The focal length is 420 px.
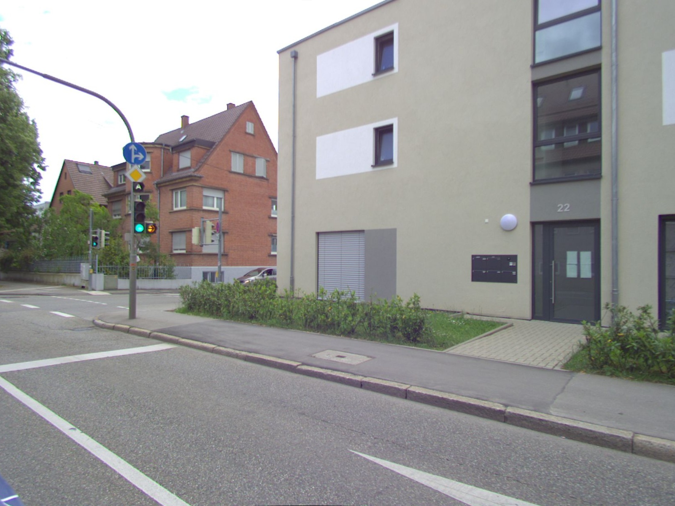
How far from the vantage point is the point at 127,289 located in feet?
76.0

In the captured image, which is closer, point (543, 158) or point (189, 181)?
point (543, 158)

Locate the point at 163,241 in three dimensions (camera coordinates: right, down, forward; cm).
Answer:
(-1222, -77, 2881)

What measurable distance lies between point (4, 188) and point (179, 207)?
38.2 feet

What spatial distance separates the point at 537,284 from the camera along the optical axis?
425 inches

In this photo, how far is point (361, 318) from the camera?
32.4ft

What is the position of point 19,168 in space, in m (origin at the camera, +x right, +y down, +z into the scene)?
(-21.31, -5.46, 26.74)

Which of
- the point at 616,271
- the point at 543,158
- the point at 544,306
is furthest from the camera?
the point at 543,158

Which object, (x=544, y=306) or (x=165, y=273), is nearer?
(x=544, y=306)

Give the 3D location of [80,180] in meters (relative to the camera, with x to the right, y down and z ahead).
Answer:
(-30.34, -8.29, 47.61)

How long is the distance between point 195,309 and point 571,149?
13.4m

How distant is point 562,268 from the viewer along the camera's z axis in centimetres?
1052

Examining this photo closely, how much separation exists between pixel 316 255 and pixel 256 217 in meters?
17.3

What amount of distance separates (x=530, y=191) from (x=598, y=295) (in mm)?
2791

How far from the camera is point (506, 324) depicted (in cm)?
914

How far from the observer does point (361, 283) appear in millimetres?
13892

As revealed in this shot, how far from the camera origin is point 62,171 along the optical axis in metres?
49.1

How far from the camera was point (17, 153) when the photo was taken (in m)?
25.7

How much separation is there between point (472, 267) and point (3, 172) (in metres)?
29.2

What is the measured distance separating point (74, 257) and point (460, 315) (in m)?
23.8

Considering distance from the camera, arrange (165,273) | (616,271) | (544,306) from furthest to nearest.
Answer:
(165,273), (544,306), (616,271)

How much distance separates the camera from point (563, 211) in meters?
10.3
